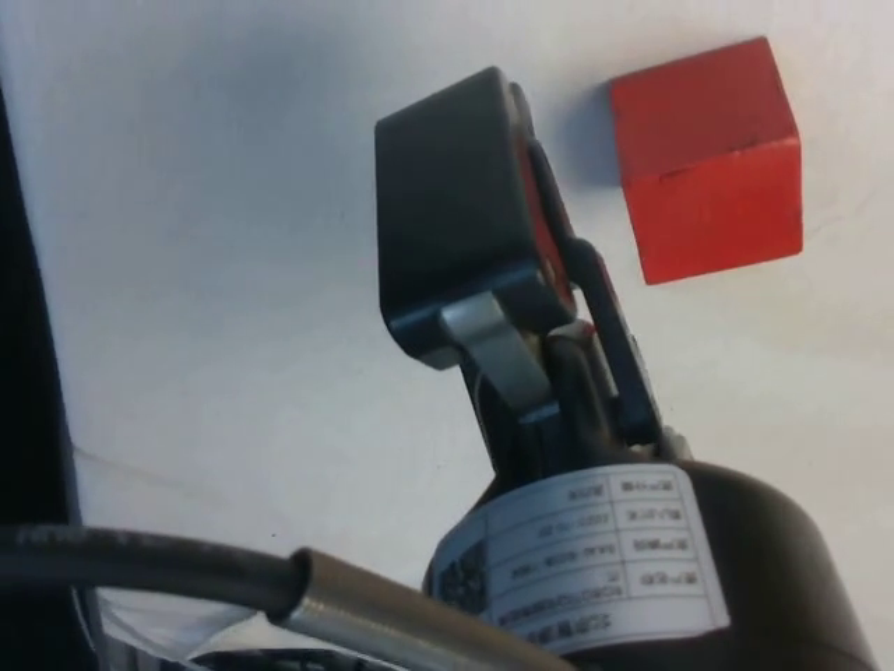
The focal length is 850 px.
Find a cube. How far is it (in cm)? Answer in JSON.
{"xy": [706, 162], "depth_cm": 24.7}
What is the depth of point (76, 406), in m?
0.442
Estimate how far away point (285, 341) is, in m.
0.396
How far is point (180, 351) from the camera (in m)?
0.403
